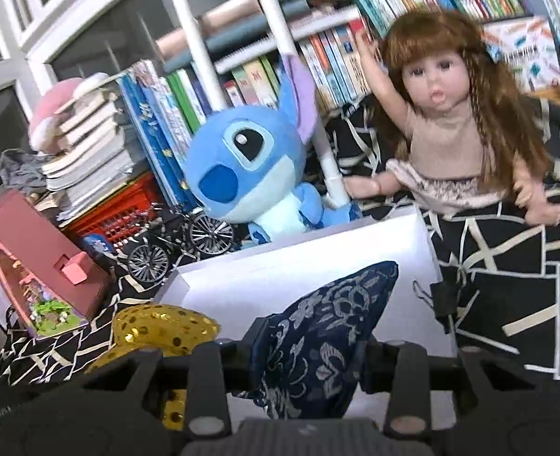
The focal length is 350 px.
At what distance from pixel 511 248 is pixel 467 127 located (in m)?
0.13

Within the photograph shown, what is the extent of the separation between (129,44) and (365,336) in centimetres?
85.3

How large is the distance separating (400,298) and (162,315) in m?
0.18

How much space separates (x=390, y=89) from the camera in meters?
0.31

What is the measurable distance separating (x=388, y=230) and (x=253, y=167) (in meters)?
0.14

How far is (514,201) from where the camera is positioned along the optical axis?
0.958 ft

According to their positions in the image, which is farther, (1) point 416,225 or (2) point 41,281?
(2) point 41,281

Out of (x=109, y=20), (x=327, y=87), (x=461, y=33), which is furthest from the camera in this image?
(x=109, y=20)

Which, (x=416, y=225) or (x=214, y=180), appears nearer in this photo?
(x=416, y=225)

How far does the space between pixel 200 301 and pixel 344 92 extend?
0.32m

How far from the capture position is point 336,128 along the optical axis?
1.404 feet

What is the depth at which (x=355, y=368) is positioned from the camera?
104mm

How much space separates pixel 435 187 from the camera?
34.6cm

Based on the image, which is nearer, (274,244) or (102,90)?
(274,244)

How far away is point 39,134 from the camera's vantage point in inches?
18.12

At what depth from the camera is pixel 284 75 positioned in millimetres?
356

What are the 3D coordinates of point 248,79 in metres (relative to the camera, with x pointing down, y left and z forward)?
(-0.202, 0.046, 0.439)

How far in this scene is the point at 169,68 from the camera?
433mm

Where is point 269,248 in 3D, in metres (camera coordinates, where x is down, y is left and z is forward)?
(0.022, 0.011, 0.372)

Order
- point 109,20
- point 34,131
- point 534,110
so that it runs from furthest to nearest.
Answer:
point 109,20
point 34,131
point 534,110

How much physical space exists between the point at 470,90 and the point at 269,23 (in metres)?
0.24

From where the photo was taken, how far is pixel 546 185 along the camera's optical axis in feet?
0.97

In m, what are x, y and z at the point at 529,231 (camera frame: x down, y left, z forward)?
(0.000, -0.233, 0.264)
